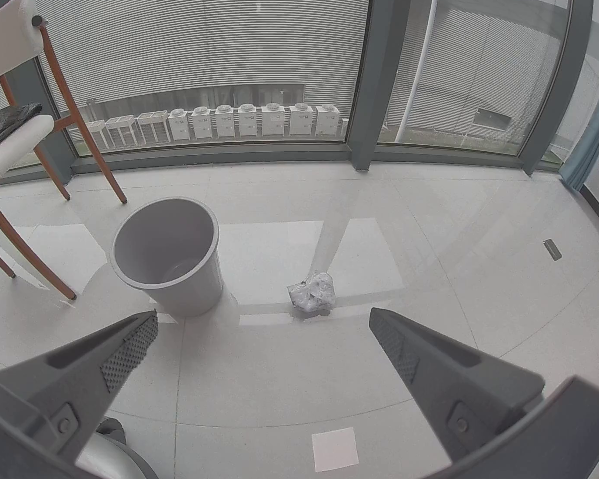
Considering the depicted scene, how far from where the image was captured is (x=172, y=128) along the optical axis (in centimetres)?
79.4

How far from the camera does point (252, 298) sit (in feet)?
1.965

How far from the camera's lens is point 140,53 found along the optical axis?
535 millimetres

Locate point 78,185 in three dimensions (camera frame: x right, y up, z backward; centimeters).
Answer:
(-103.2, 22.1, -73.0)

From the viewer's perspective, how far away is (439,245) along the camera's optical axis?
782 millimetres

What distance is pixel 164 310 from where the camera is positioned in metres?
0.533

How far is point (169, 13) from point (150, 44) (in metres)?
0.143

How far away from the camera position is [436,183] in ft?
3.326

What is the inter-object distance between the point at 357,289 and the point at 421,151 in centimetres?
88.8

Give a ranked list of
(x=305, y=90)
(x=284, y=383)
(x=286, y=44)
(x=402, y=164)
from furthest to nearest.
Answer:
(x=402, y=164) → (x=305, y=90) → (x=286, y=44) → (x=284, y=383)

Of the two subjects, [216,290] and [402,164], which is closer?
[216,290]

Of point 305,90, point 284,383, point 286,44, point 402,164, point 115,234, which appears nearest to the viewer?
point 115,234

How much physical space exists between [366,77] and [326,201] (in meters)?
0.529

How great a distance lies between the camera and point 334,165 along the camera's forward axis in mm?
995

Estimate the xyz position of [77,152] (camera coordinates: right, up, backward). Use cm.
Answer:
(-114.1, 41.5, -76.1)

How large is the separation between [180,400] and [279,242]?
1.673 feet

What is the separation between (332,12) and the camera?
0.585 m

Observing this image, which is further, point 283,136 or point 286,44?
point 283,136

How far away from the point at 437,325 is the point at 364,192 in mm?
549

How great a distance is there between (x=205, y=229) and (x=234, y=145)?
1.908ft

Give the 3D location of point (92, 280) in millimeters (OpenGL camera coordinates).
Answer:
(-626, -152, -520)

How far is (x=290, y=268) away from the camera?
2.188ft

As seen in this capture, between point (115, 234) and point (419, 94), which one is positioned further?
point (419, 94)
